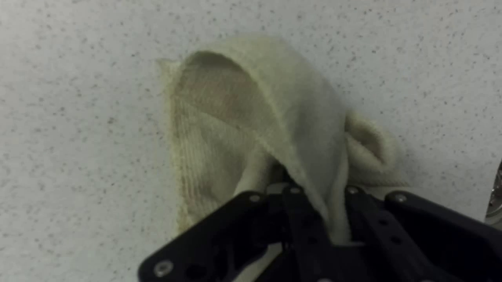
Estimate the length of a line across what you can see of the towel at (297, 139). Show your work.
True size ≈ 11.7 cm
Opposite edges: (170, 154), (383, 129)
Size in pixels = √((383 - 170)² + (154 - 129)²) = 214 px
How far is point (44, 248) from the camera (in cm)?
16.3
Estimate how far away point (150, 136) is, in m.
0.160
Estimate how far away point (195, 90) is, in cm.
15.2
